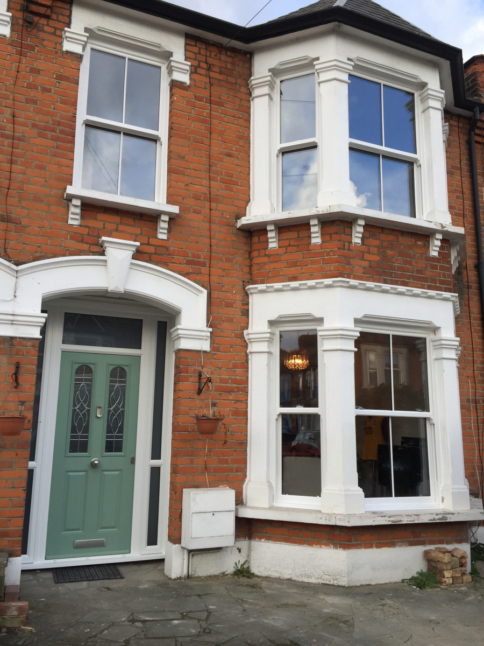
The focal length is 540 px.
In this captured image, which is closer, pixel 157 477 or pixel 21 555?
pixel 21 555

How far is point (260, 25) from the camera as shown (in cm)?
632

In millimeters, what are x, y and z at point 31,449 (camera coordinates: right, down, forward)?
(-2159, 1299, 5523)

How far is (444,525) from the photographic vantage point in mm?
5793

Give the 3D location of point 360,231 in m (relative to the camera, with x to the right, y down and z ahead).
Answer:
(1.30, -1.01, 5.92)

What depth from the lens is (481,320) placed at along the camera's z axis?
737 centimetres

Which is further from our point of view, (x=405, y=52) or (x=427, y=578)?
(x=405, y=52)

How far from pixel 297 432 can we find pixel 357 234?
2.26m

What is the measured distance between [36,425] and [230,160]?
363 centimetres

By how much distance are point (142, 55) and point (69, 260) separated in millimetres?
2691

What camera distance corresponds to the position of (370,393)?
584 cm

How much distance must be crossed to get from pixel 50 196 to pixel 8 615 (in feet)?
12.0

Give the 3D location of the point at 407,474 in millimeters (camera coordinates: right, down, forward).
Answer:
(1814, 1660, 5906)

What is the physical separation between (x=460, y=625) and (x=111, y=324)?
4430mm

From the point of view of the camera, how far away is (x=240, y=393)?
5.88 meters

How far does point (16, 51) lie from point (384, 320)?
473cm

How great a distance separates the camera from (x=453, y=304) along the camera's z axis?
6488 mm

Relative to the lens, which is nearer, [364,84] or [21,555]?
[21,555]

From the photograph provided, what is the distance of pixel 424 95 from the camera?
673 centimetres

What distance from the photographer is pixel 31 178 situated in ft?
17.3

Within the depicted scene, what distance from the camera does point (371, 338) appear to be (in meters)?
5.98
